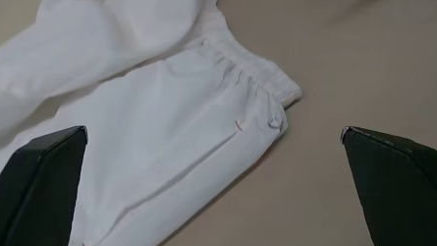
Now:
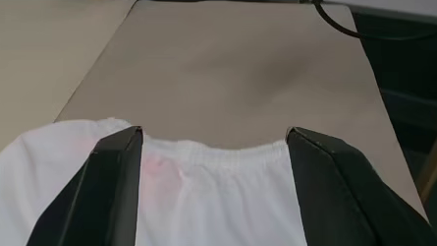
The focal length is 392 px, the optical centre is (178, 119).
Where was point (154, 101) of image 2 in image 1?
out of view
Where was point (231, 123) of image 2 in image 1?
out of view
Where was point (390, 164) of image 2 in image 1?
out of view
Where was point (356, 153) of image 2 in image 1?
on the gripper
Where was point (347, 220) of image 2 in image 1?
on the gripper
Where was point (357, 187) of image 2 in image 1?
on the gripper
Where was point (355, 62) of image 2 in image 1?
out of view
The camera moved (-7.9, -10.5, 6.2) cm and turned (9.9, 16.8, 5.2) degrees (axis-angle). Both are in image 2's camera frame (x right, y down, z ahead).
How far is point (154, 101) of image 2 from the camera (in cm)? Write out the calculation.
In image 1: out of view, so can't triangulate
Depth by eye: about 50.2 cm
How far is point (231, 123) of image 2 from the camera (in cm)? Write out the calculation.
In image 1: out of view, so can't triangulate
Depth by eye: about 45.7 cm
